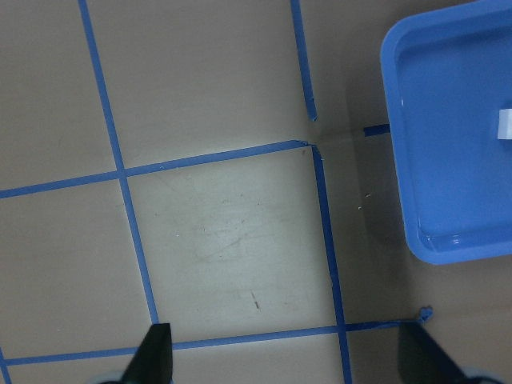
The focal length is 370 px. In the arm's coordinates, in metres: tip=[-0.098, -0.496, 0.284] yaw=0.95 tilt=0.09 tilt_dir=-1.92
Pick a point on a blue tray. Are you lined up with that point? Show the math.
Blue tray: at (446, 58)
Spot straight below the gripper: (291, 207)
Offset right in the image ≈ 0.170 m
Offset up in the image ≈ 0.166 m
Image right, in the arm's axes = (cos(yaw), sin(yaw)) = (cos(0.95), sin(0.95)) = (0.582, 0.813)
Image up, in the arm's axes = (-sin(yaw), cos(yaw)) = (-0.813, 0.582)
Move = offset right * image right + offset up * image up = 0.170 * (0.582, 0.813) + 0.166 * (-0.813, 0.582) = (-0.036, 0.235) m
Goal = tip + move = (-0.098, -0.496) + (-0.036, 0.235) = (-0.134, -0.261) m
Length of the move = sqrt((-0.036)^2 + 0.235^2) = 0.238 m
Lined up (within 0.02 m)? 0.238 >= 0.02, so no
